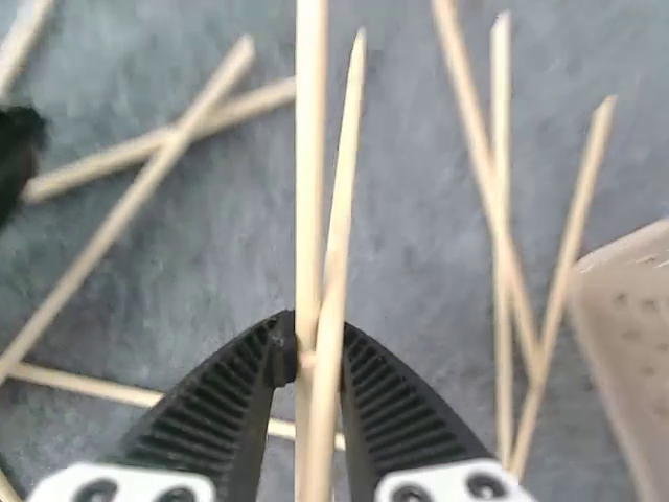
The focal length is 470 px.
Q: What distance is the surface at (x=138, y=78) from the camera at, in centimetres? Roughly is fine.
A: Estimated at 21 centimetres.
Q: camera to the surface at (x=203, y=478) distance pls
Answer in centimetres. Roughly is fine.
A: Estimated at 8 centimetres.
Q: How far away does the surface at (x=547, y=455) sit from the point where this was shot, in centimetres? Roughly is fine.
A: 22 centimetres.
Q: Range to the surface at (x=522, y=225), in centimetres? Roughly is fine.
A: Roughly 22 centimetres from the viewpoint.
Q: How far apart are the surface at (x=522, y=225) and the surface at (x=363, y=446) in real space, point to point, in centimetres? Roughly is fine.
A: Just about 16 centimetres.
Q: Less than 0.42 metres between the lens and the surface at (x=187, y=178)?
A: yes
